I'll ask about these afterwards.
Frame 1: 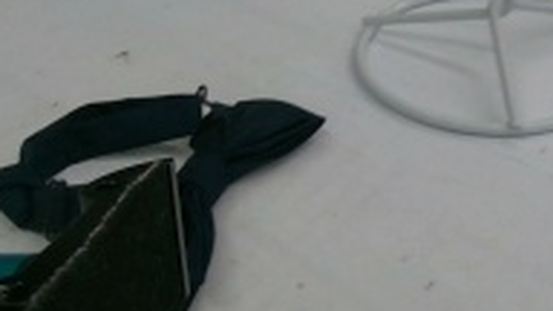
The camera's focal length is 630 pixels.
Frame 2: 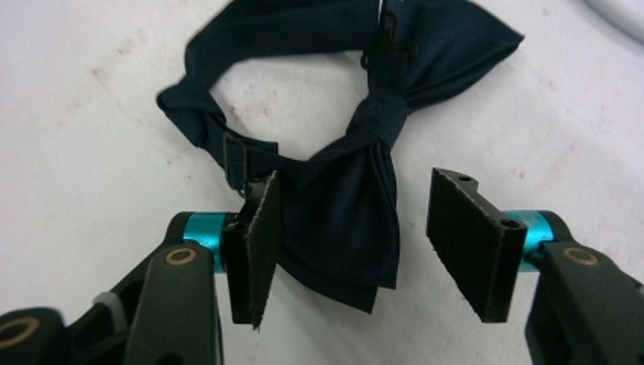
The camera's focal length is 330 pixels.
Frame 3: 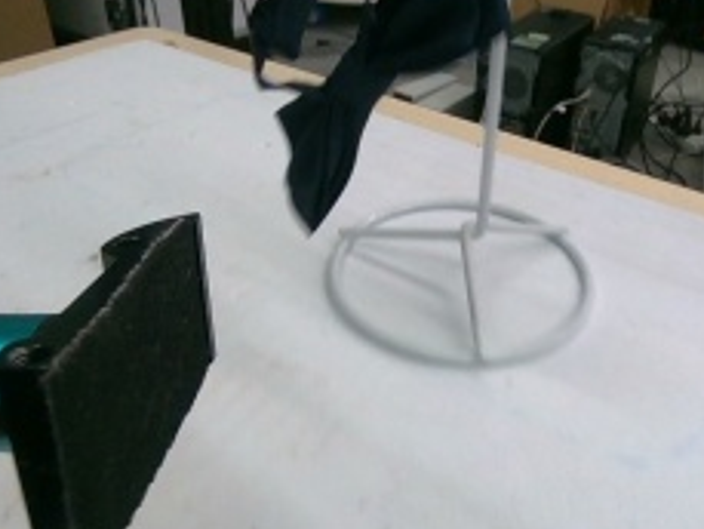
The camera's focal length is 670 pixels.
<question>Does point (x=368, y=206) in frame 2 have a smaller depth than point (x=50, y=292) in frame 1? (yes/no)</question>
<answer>no</answer>
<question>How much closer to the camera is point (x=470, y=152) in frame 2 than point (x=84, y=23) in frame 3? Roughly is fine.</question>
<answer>2228 mm</answer>
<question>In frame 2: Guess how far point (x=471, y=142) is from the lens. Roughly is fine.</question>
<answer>approximately 120 mm</answer>
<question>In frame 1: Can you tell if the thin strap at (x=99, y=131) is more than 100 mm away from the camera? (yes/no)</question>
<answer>yes</answer>
